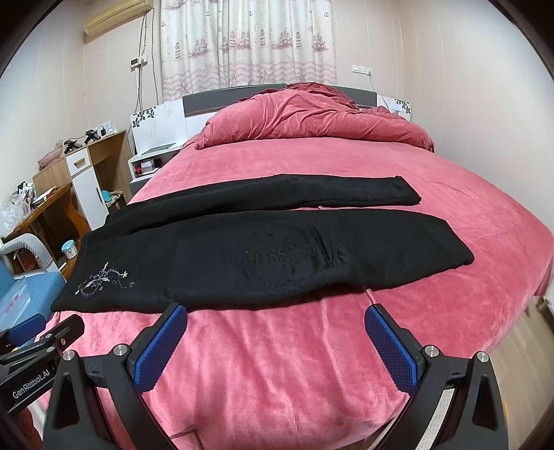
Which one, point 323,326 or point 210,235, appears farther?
point 210,235

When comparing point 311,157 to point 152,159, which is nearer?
point 311,157

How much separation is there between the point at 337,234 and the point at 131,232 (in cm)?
40.6

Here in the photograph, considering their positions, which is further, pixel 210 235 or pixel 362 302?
pixel 210 235

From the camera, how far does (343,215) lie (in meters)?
0.366

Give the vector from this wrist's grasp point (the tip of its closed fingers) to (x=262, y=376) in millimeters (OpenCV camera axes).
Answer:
(-15, 100, 54)

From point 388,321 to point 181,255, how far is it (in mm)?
306

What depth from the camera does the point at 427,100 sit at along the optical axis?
4.637ft

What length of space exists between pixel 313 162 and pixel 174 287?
1.947 feet

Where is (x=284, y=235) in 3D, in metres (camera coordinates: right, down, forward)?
(0.013, -0.009, 0.336)

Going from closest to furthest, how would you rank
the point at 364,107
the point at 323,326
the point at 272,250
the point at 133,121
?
the point at 323,326
the point at 272,250
the point at 133,121
the point at 364,107

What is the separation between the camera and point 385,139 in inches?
43.46

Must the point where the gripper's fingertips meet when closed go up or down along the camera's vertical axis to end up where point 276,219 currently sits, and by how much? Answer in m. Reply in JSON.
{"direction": "up", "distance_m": 0.073}

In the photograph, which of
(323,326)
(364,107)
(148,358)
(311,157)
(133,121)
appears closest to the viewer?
(148,358)

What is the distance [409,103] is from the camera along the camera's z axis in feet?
5.571

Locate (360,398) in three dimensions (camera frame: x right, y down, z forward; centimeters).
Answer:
(8.3, 15.4, 15.3)

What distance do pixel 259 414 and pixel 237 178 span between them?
0.549 meters

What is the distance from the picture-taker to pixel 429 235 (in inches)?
12.50

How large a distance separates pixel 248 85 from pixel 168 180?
1.440m

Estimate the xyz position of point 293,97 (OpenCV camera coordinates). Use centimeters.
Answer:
(11.5, -91.9, 113.0)

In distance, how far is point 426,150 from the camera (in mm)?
1160

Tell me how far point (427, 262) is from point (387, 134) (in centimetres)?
117.8

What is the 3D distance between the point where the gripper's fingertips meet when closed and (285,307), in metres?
0.130

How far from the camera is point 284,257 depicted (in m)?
0.302

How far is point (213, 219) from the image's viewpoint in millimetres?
377

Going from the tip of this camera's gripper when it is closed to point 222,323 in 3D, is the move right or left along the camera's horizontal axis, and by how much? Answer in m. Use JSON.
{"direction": "left", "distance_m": 0.065}

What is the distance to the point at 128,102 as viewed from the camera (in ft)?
4.485
